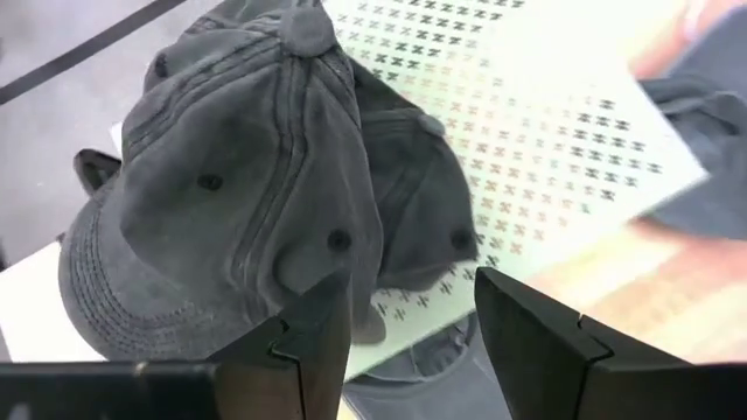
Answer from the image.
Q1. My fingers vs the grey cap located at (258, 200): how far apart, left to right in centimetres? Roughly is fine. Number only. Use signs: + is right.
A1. -5

